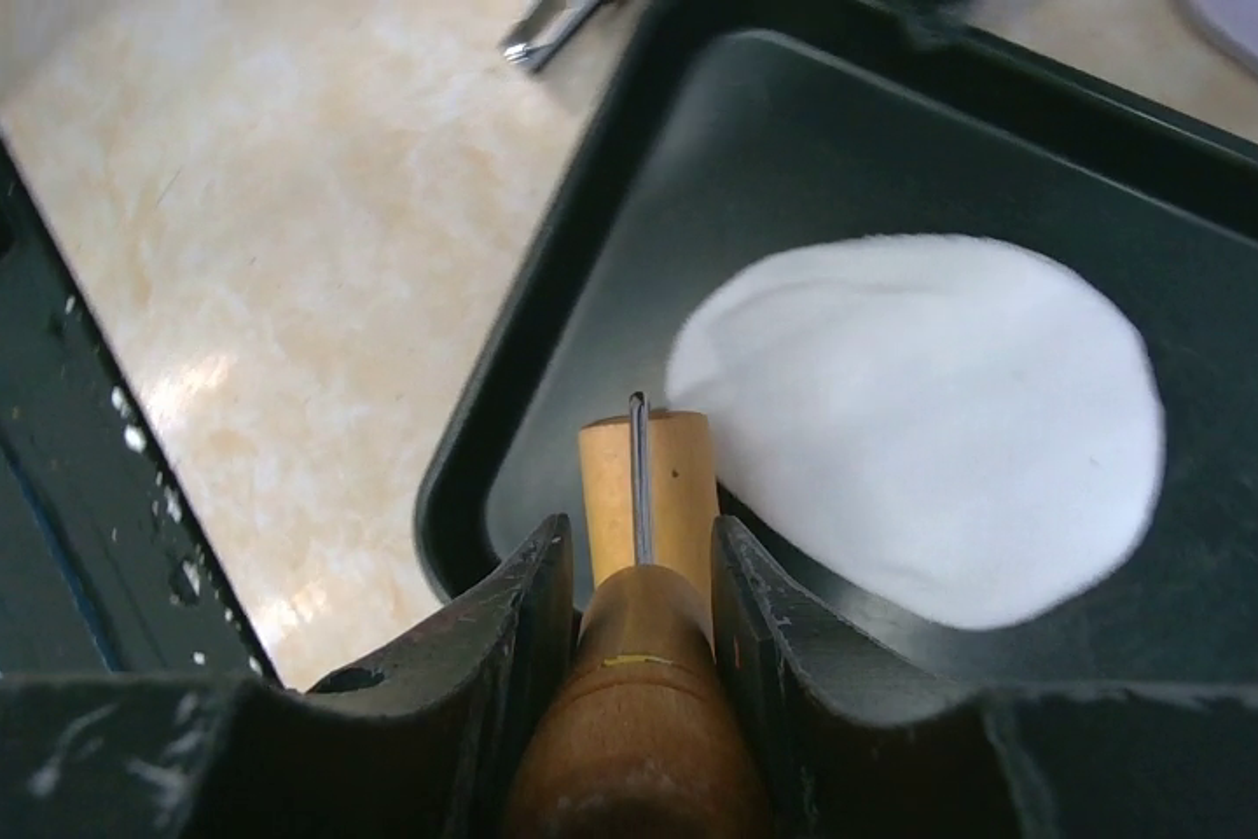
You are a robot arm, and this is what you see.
Operator: Provide the 3D position vector of the dough in the camera's frame, axes x right, y down, z forward, in centimetres.
Robot: (7.9, -1.6, 23.9)
Operator: Tell me the coordinates of the rolling pin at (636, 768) in the camera's frame of reference, where the axes are x right, y down, z forward, in centimetres.
Robot: (-0.3, 3.4, 7.4)
